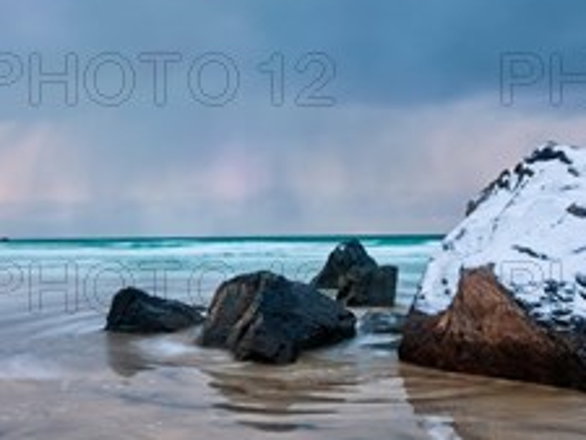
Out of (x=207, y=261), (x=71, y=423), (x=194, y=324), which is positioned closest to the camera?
(x=71, y=423)

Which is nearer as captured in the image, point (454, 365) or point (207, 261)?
point (454, 365)

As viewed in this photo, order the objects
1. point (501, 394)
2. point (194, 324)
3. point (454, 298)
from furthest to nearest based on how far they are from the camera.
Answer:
point (194, 324)
point (454, 298)
point (501, 394)

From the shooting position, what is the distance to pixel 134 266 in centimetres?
2328

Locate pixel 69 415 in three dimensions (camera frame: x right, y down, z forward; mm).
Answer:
(-1260, 1087, 4481)

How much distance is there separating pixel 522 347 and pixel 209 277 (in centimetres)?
1291

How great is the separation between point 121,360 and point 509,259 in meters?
3.14

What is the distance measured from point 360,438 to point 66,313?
22.0ft

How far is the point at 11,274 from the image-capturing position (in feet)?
61.9

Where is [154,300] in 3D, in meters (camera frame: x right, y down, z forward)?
(-1.52, 0.88, 8.72)

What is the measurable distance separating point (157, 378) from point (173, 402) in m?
0.84

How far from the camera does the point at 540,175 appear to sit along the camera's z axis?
7.32m

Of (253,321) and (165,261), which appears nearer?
(253,321)

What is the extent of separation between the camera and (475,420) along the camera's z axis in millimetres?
4454

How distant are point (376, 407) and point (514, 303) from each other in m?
1.51

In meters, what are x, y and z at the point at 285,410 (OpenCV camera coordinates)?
(-0.06, 1.09, 4.73)

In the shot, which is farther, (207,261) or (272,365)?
(207,261)

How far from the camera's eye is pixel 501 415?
460cm

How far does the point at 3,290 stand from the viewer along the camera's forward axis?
13641 mm

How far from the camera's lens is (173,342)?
7.76 m

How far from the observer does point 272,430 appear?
4.18m

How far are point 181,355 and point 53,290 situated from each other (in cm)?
751

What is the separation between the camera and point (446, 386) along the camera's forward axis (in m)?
5.46
